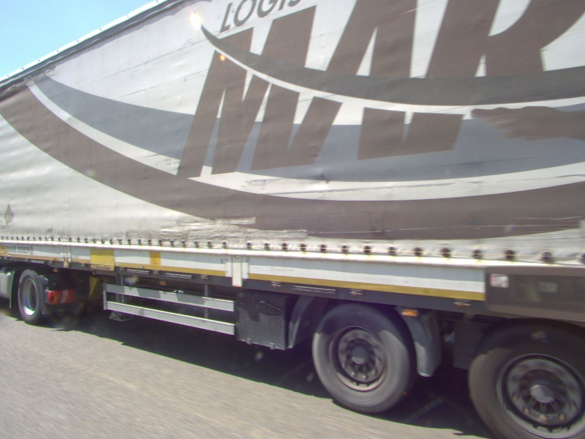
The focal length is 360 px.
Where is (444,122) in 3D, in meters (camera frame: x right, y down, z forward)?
(1.06, -0.65, 2.47)

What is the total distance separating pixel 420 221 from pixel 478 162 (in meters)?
0.54

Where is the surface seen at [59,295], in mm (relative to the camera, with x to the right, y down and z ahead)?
(-3427, 1074, 5512)

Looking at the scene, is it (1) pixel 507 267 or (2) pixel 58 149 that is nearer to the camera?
(1) pixel 507 267

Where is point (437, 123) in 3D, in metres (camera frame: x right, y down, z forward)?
(1.02, -0.65, 2.51)

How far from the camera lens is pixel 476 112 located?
238cm

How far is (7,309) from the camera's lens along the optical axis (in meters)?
7.21

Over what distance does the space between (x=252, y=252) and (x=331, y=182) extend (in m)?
1.03

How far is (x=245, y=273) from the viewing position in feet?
11.4

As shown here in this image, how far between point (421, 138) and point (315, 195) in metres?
0.96

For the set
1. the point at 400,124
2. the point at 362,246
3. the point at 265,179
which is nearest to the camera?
the point at 400,124

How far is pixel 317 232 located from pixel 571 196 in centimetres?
176

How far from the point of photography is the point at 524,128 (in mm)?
2211

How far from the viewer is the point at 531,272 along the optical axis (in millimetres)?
2170

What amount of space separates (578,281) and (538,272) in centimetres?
21

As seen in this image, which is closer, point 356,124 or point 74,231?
point 356,124

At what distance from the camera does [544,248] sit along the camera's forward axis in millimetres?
2156

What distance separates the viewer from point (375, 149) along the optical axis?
277 centimetres

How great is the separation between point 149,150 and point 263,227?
6.31 feet

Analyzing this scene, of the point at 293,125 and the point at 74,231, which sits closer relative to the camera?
the point at 293,125

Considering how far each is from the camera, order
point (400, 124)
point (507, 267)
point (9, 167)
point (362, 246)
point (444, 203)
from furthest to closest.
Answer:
point (9, 167), point (362, 246), point (400, 124), point (444, 203), point (507, 267)

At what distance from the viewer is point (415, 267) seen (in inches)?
101

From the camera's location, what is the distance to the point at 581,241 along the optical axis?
80.9 inches
